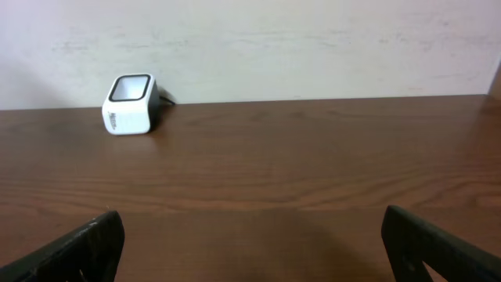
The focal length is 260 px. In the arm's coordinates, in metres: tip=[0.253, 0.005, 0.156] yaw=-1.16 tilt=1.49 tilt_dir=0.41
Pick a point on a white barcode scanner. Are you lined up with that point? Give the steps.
White barcode scanner: at (131, 106)
Going straight down, the gripper lands: below the picture
Gap right in the picture ≈ -0.225 m
Gap up in the picture ≈ 0.375 m
Picture right, in the arm's axes = (cos(yaw), sin(yaw)) = (cos(-1.16), sin(-1.16)) = (0.399, -0.917)
Picture up, in the arm's axes = (-sin(yaw), cos(yaw)) = (0.917, 0.399)
Move = gap right · picture right + gap up · picture up = -0.225 · (0.399, -0.917) + 0.375 · (0.917, 0.399) = (0.254, 0.356) m
Target = tip + move = (0.253, 0.005) + (0.254, 0.356) = (0.507, 0.361) m
Length of the move = √(0.254² + 0.356²) = 0.437 m
Lined up (within 0.02 m)? 0.437 ≥ 0.02, so no
